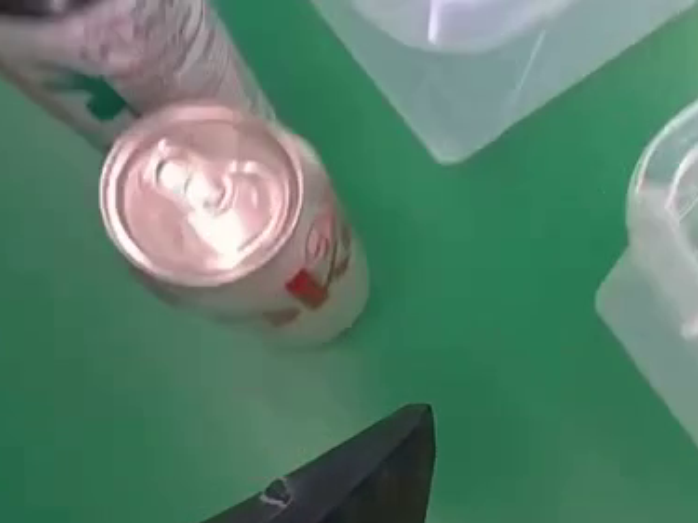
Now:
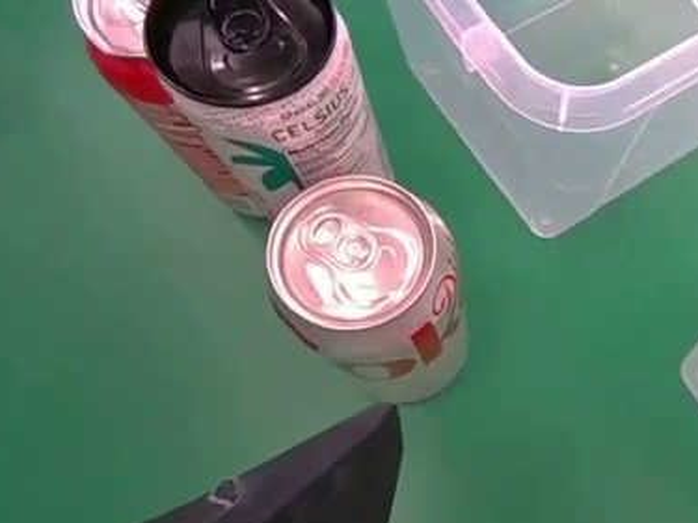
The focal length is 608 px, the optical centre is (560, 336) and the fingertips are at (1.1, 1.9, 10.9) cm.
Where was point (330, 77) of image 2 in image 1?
out of view
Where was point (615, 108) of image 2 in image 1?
[497, 26]
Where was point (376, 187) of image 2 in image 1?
[225, 117]
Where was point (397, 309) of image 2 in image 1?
[262, 259]
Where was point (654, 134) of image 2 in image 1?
[553, 51]
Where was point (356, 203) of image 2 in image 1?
[201, 138]
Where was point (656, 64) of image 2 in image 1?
out of view
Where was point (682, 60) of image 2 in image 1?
out of view
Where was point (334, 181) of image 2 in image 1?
[172, 111]
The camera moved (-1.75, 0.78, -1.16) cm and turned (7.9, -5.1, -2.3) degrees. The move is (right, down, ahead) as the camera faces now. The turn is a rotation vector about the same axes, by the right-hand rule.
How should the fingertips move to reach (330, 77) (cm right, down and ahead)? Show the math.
Match in image 1: out of view, so can't triangulate
Depth by eye ~ 18.3 cm
Right of the camera = (x - centre x) * depth / focal length = (330 - 560) * 18.3 / 608 = -6.9 cm
Down from the camera = (y - centre y) * depth / focal length = (77 - 336) * 18.3 / 608 = -7.8 cm
Offset = (right, down, depth) - fingertips = (-6.9, -7.8, 18.3) - (1.1, 1.9, 10.9) = (-8.0, -9.7, 7.4) cm
Would the fingertips close on that exact spot? no
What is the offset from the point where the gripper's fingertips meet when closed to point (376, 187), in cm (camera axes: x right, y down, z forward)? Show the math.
Match in image 1: (225, 117)
Lens distortion: small
With the camera's turn undone = (225, 117) rotated by (-7.9, 5.1, 2.3) degrees = (310, 204)
Shift in x = 310 - 376 = -66 px
Pixels from centre = 310 - 560 = -250 px
Depth = (focal length * move right - pixels from centre * move ahead) / shift = (608 * (-1.75) - (-250) * (-1.16)) / (-66) = (-1064 - 290) / (-66) = -1354 / (-66) = 20.5 cm
Right of the camera = (x - centre x) * depth / focal length = (376 - 560) * 20.5 / 608 = -6.2 cm
Down from the camera = (y - centre y) * depth / focal length = (187 - 336) * 20.5 / 608 = -5.0 cm
Offset = (right, down, depth) - fingertips = (-6.2, -5.0, 20.5) - (1.1, 1.9, 10.9) = (-7.3, -6.9, 9.6) cm
Would the fingertips close on that exact spot? no
